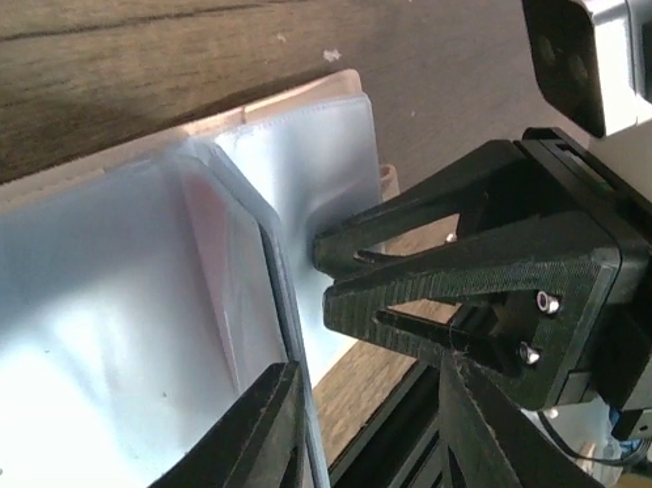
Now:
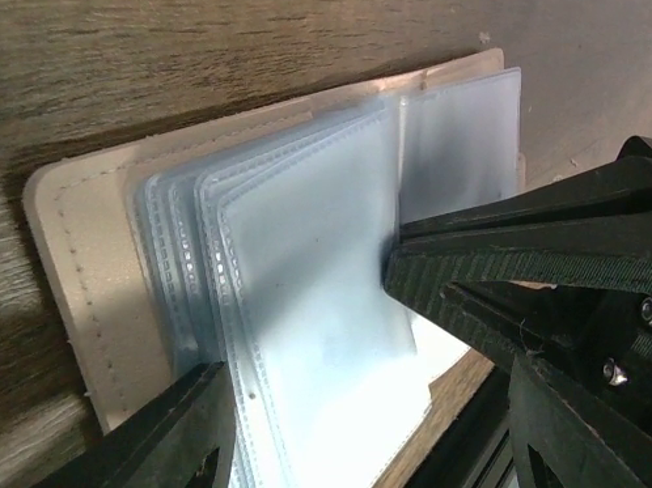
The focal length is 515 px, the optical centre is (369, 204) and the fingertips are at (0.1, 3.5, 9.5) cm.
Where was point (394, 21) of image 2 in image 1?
[198, 62]
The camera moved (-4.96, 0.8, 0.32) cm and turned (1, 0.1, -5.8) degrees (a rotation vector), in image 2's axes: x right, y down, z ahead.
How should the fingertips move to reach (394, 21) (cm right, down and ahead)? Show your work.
Match in image 1: (198, 62)
Lens distortion: small
With the camera's turn undone = (198, 62) rotated by (-1, -0.1, 5.8) degrees = (213, 55)
Shift in x = 213 − 394 = -181 px
Pixels from centre = 213 − 369 = -156 px
Depth = (focal length × move right − pixels from centre × move ahead) ÷ shift = (515 × (-4.96) − (-156) × 0.32) ÷ (-181) = (-2554.4 − (-49.92)) ÷ (-181) = -2504.48 ÷ (-181) = 13.8 cm
Right of the camera = (x − centre x) × depth ÷ focal length = (394 − 369) × 13.8 ÷ 515 = 0.7 cm
Down from the camera = (y − centre y) × depth ÷ focal length = (21 − 204) × 13.8 ÷ 515 = -4.9 cm
From the fingertips = (right, down, depth) − fingertips = (0.7, -4.9, 13.8) − (0.1, 3.5, 9.5) = (0.6, -8.4, 4.3) cm
Between the fingers? no
